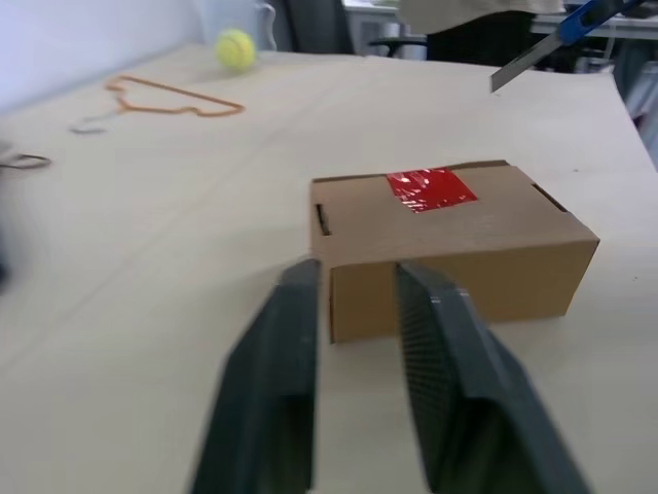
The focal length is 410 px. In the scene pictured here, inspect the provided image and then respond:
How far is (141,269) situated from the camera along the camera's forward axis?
0.304 meters

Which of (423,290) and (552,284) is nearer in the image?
(423,290)

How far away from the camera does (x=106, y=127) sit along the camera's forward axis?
535 millimetres

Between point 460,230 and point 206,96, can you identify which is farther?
point 206,96

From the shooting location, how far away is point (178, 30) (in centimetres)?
78.6

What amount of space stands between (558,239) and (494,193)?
5.2 centimetres

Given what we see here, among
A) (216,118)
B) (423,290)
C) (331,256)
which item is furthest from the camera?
(216,118)

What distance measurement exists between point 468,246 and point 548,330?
0.267 ft

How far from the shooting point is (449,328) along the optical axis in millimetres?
67

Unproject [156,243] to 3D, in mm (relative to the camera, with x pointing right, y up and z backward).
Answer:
(-140, 5, -328)

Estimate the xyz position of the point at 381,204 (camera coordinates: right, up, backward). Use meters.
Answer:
(0.032, 0.027, -0.245)

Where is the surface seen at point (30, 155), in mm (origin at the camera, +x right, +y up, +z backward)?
(-334, 104, -447)

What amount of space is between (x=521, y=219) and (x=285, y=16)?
96.0 cm

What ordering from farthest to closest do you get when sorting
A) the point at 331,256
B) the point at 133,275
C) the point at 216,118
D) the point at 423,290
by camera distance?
the point at 216,118
the point at 133,275
the point at 331,256
the point at 423,290

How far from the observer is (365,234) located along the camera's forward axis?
0.721ft

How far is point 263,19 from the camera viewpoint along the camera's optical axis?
37.12 inches

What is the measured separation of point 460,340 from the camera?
65mm

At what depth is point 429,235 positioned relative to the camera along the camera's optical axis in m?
0.217

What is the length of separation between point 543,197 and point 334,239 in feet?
0.438

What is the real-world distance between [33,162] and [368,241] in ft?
1.395

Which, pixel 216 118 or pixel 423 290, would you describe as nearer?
pixel 423 290

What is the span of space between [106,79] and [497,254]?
72.1cm

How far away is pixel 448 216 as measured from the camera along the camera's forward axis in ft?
0.759
